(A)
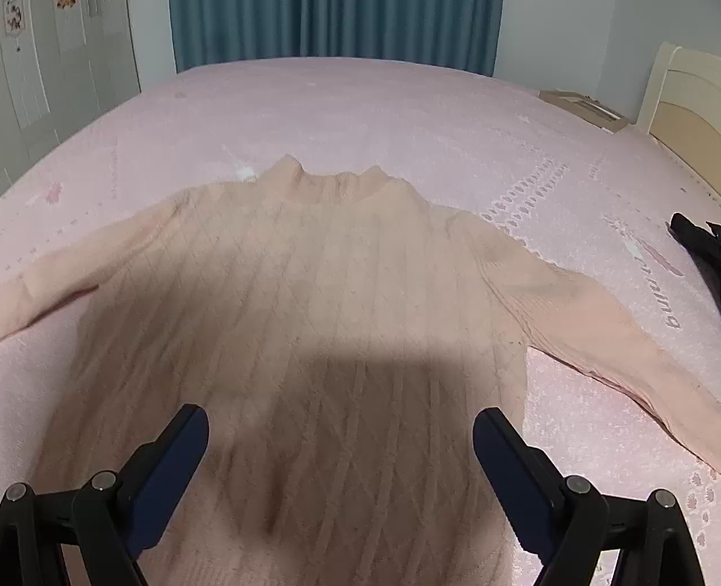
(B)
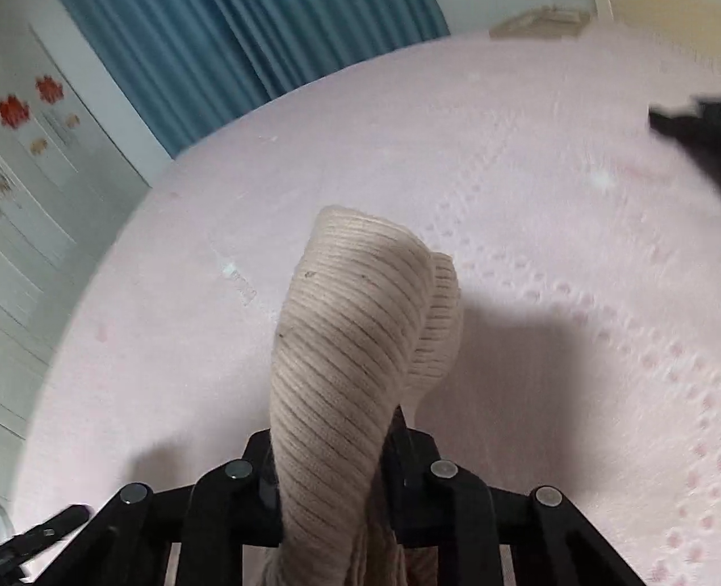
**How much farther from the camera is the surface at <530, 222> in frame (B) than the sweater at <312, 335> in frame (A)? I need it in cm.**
10.0 centimeters

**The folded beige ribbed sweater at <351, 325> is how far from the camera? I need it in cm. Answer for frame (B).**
8.7 centimeters

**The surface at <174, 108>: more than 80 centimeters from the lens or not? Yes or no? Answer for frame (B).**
Yes

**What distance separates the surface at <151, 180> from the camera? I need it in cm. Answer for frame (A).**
40.6 centimeters

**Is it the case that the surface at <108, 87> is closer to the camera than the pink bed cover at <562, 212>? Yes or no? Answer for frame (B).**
No

